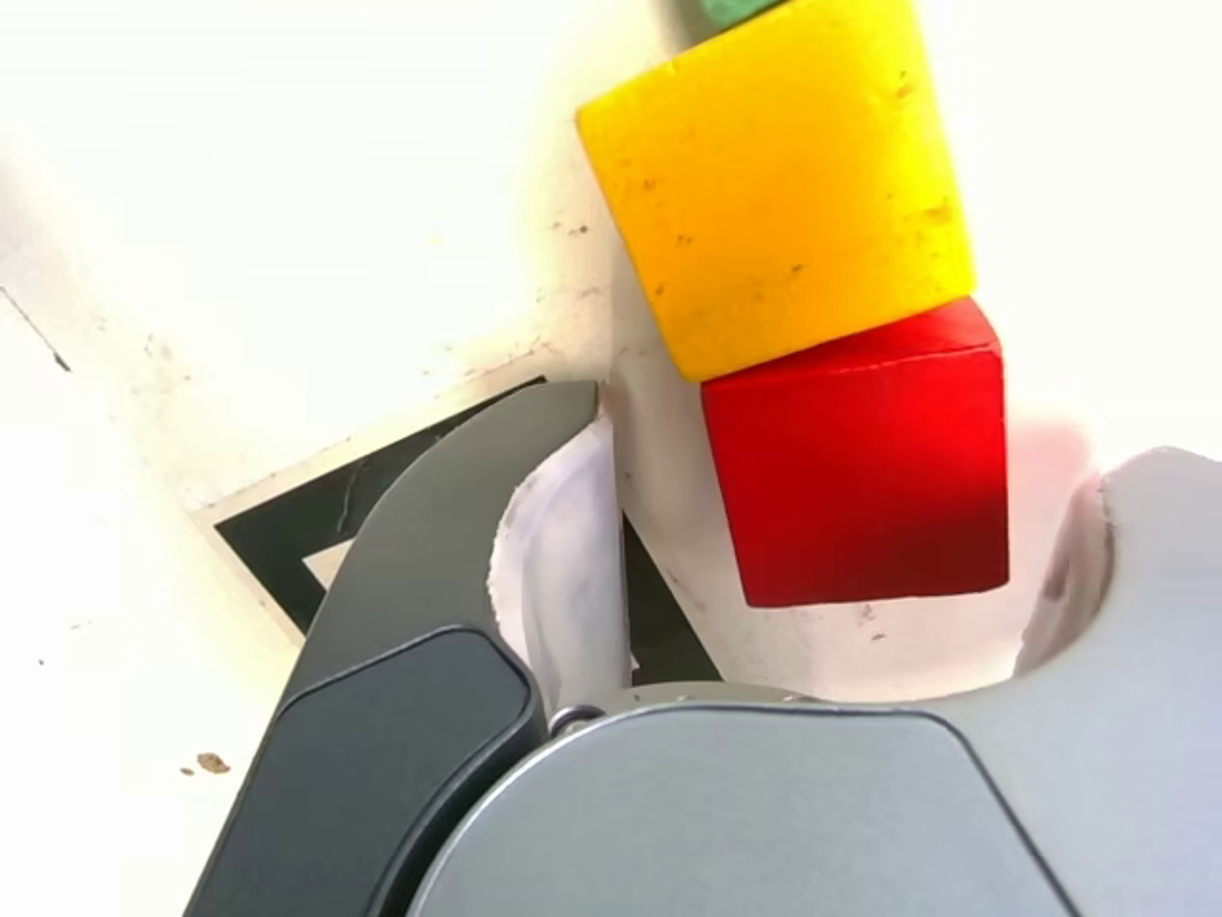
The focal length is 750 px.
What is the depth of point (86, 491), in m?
0.200
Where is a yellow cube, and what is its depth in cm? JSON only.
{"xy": [783, 172], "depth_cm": 9.0}
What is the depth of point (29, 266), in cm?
16.8
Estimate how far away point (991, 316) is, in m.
0.130
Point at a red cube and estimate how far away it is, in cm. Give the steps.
Position in the image: (862, 461)
Opposite edges: (724, 501), (1006, 438)
Span in pixels = √((1006 - 724)² + (501 - 438)²) = 289 px
Physical span ≈ 3.9 cm
Depth = focal length × physical span / span in pixels = 750 × 3.9 / 289 = 10.1 cm
